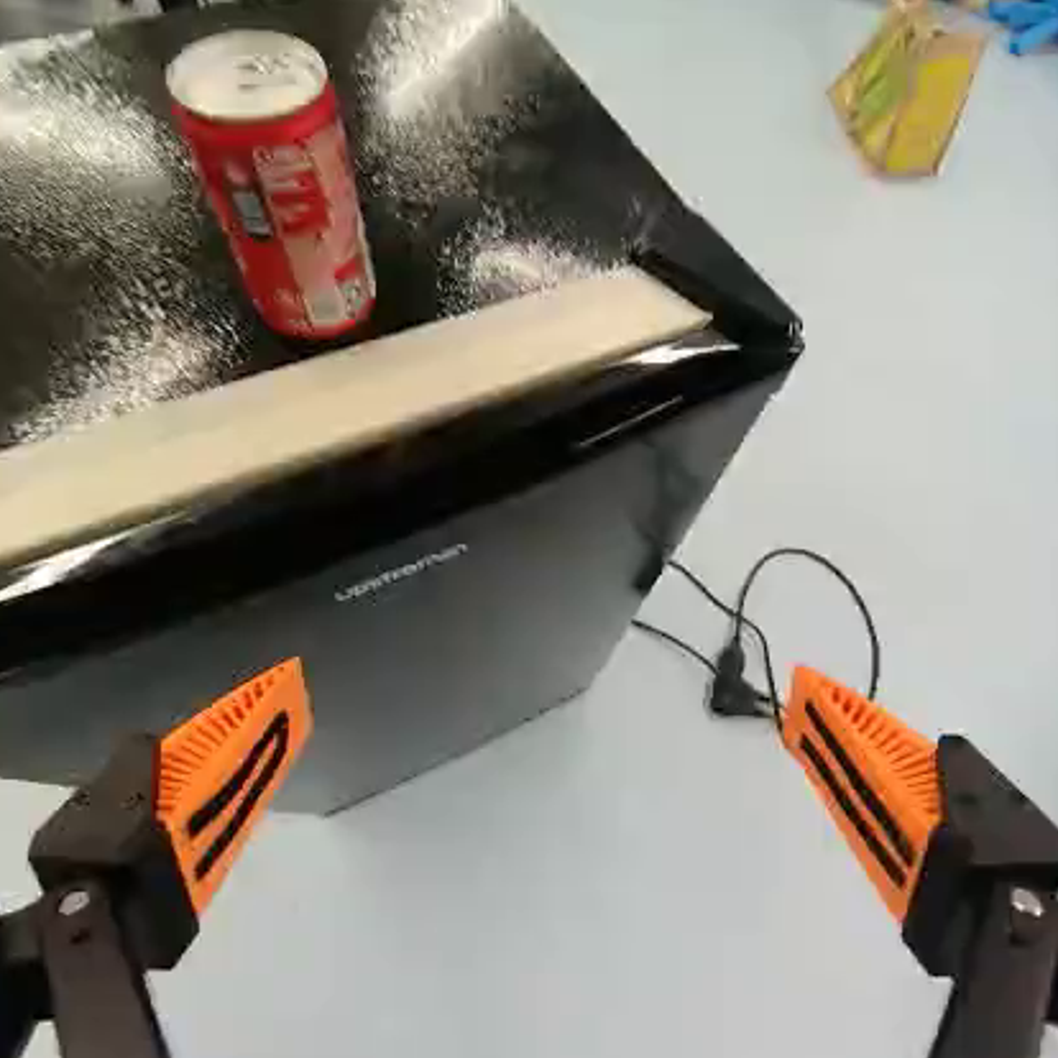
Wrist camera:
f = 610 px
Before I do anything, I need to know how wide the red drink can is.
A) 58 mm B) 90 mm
A)
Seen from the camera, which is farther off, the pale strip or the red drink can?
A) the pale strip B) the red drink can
A)
